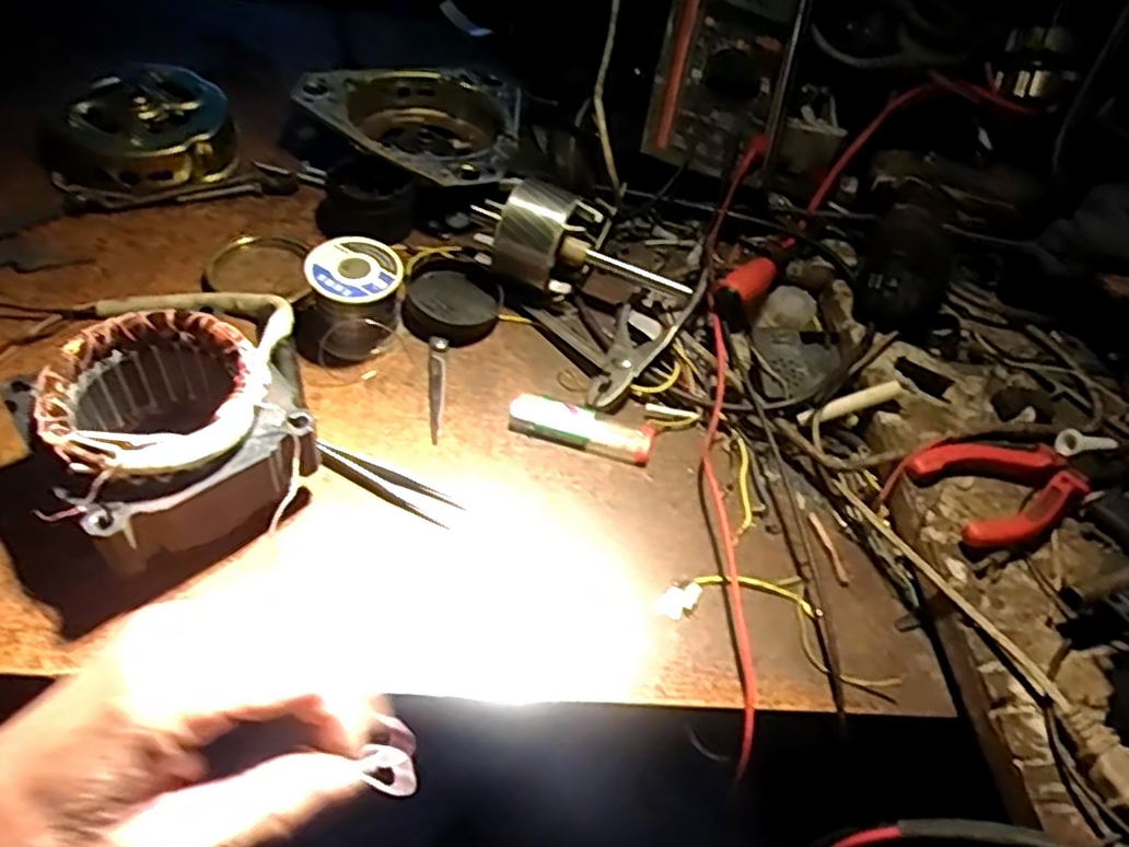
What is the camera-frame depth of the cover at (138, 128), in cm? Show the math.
Opposite edges: (39, 148), (233, 117)
Real span across the line of sight ≈ 13.8 cm
Apparent span = √((233 − 39)² + (148 − 117)²) = 196 px
Focal length ≈ 770 px
Distance = focal length × real span ÷ apparent span = 770 × 13.8 ÷ 196 = 54.2 cm
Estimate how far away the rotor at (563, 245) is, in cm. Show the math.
Opposite edges: (486, 200), (692, 295)
Real span across the line of sight ≈ 14.3 cm
Apparent span = √((692 − 486)² + (295 − 200)²) = 227 px
Distance = focal length × real span ÷ apparent span = 770 × 14.3 ÷ 227 = 48.5 cm
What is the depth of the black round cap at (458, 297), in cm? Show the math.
Opposite edges: (402, 303), (502, 303)
Real span across the line of sight ≈ 6.3 cm
Apparent span = 502 − 402 = 100 px
Distance = focal length × real span ÷ apparent span = 770 × 6.3 ÷ 100 = 48.5 cm
